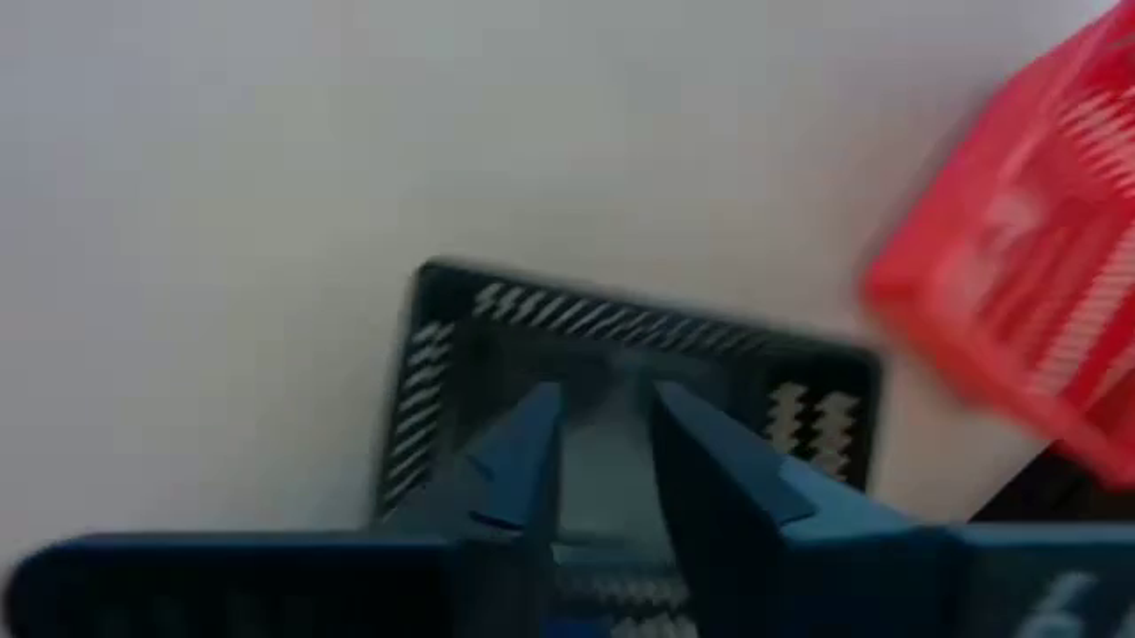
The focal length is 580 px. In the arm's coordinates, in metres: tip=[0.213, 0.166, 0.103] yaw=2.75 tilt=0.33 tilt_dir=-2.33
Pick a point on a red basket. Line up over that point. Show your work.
Red basket: at (999, 282)
Spot straight below the gripper: (557, 352)
Offset right in the picture ≈ 0.209 m
Offset up in the picture ≈ 0.029 m
Picture right, in the arm's axes = (cos(yaw), sin(yaw)) = (cos(2.75), sin(2.75)) = (-0.924, 0.382)
Picture up, in the arm's axes = (-sin(yaw), cos(yaw)) = (-0.382, -0.924)
Move = offset right × picture right + offset up × picture up = 0.209 × (-0.924, 0.382) + 0.029 × (-0.382, -0.924) = (-0.204, 0.053) m
Target = tip + move = (0.213, 0.166) + (-0.204, 0.053) = (0.009, 0.219) m
Length of the move = √((-0.204)² + 0.053²) = 0.211 m
Already lined up (within 0.02 m)? 0.211 ≥ 0.02, so no
